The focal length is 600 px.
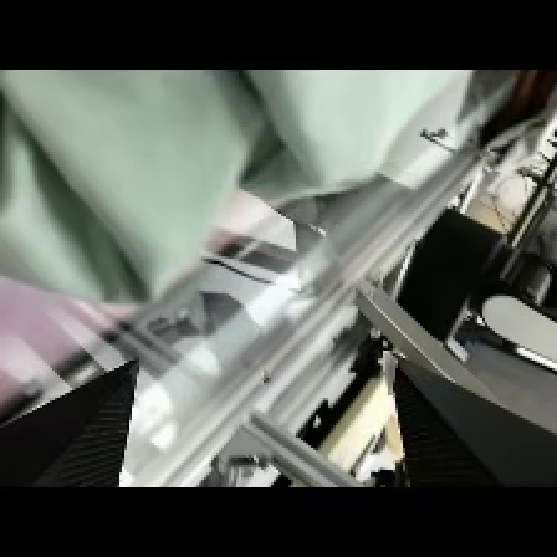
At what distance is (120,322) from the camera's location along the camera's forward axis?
283 mm

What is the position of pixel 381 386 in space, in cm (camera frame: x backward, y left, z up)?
(-82.8, -16.9, -13.7)

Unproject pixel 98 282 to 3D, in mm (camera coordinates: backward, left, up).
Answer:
(-210, 57, 2)

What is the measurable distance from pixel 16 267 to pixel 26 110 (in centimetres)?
5.6

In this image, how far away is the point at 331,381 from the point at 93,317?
1.368 ft

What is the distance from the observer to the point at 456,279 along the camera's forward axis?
633 millimetres

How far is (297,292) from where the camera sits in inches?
17.36

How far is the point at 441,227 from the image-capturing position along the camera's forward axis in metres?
0.643

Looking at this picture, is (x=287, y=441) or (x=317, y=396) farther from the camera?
(x=317, y=396)

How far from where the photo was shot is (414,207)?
24.74 inches

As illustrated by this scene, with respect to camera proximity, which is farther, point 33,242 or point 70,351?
point 70,351

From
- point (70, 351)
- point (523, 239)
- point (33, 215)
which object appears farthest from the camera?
point (523, 239)

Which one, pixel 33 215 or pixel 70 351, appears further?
pixel 70 351

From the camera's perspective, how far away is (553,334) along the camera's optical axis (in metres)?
0.586

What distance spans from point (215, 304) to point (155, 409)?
0.068 metres

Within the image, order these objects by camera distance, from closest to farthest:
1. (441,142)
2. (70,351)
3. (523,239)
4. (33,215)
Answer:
(33,215), (70,351), (441,142), (523,239)

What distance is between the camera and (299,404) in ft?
1.952

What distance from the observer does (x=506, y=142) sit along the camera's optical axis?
79.1 centimetres

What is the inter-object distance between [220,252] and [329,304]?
0.209 metres

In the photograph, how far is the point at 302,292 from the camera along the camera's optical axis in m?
0.454

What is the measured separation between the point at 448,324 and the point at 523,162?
0.294m

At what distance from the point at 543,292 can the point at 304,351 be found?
278mm

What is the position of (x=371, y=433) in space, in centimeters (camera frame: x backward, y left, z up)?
(-108.9, -20.5, -26.6)
